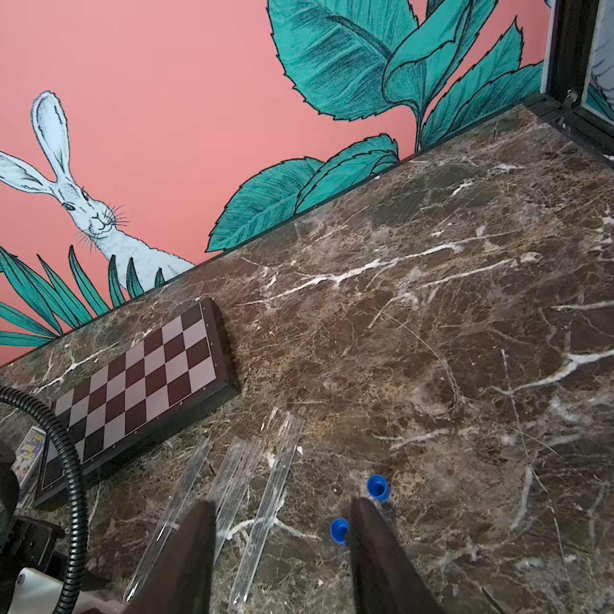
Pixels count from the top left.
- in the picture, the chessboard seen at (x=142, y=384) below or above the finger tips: above
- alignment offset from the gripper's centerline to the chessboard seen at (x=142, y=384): 17.4 centimeters left and 17.9 centimeters down
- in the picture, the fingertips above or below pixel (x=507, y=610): above
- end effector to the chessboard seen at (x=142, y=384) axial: 29.1 centimeters
